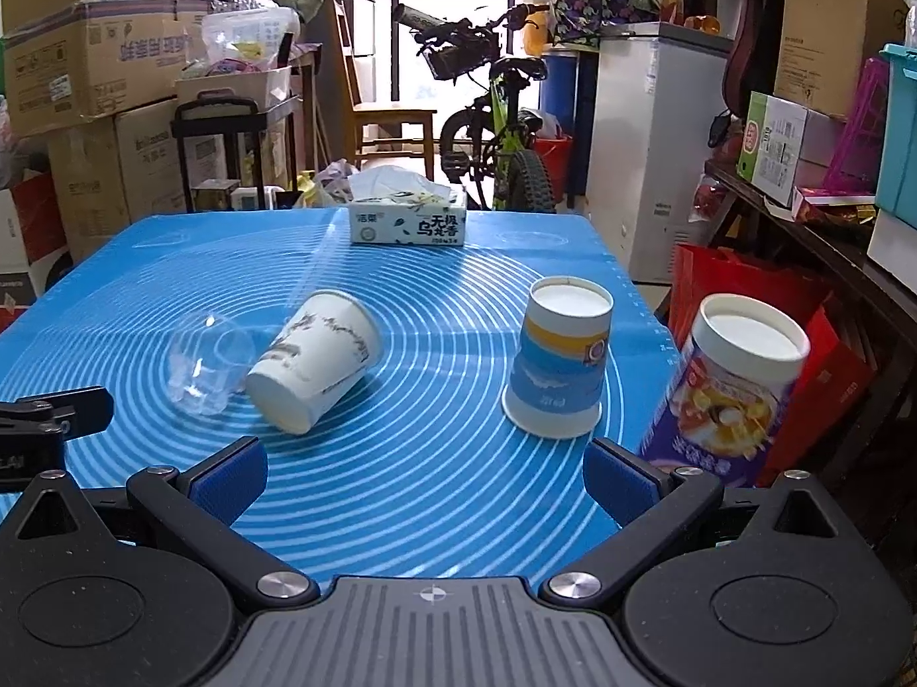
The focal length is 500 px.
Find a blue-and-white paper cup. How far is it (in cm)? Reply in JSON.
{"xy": [553, 393], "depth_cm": 28.1}
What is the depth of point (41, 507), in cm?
6.3
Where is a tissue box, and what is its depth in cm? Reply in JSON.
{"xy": [399, 220], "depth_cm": 52.9}
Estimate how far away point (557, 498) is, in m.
0.25
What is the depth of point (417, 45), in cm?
262.6
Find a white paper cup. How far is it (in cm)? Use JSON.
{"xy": [328, 342], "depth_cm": 28.9}
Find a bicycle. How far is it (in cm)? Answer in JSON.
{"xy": [517, 178], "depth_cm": 85.0}
